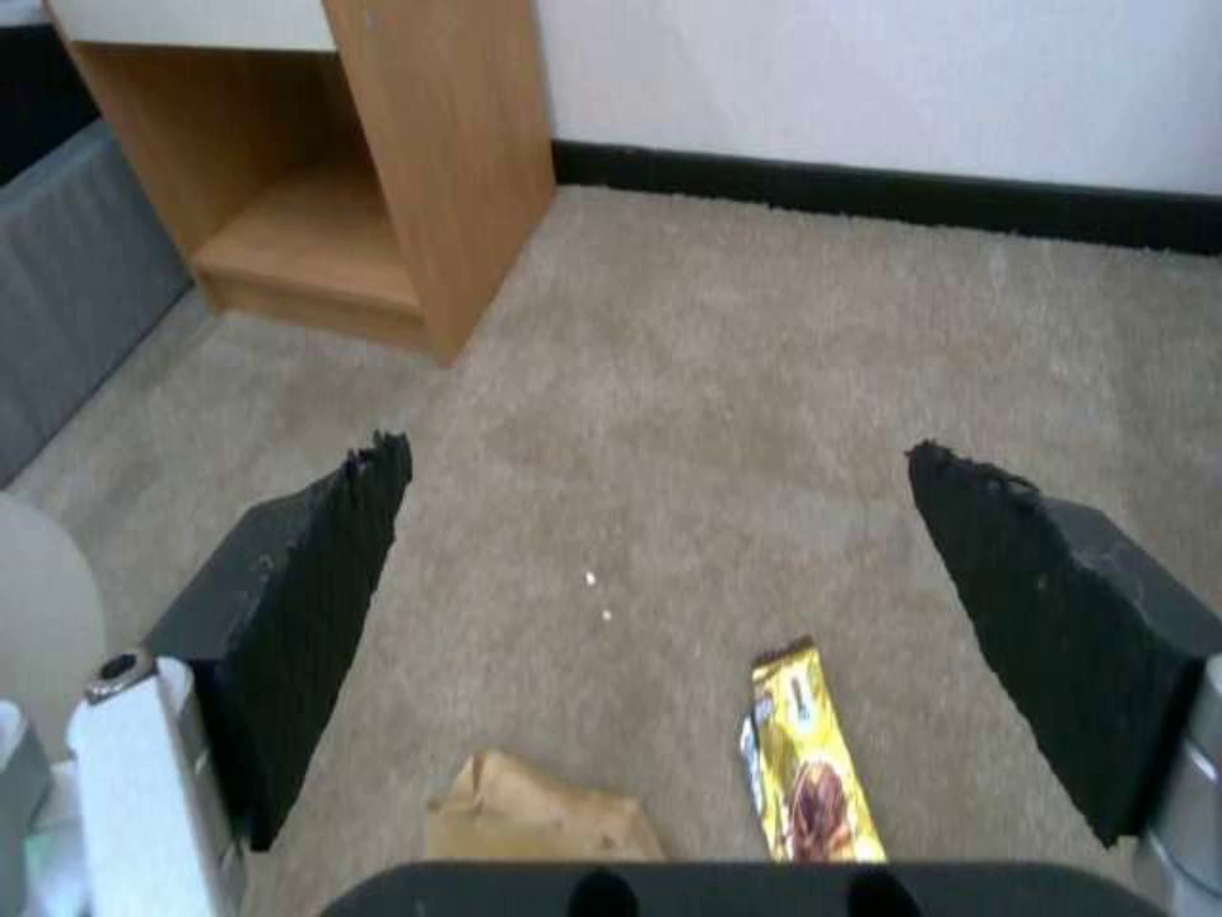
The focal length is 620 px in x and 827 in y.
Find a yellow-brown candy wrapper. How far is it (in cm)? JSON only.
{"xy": [808, 764], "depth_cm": 43.2}
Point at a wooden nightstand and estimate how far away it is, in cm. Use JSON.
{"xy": [382, 167], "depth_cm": 60.3}
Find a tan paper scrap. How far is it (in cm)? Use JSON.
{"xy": [535, 808], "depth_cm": 43.3}
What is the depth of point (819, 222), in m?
0.804
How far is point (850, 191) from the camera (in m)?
0.782
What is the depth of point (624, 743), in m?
0.474
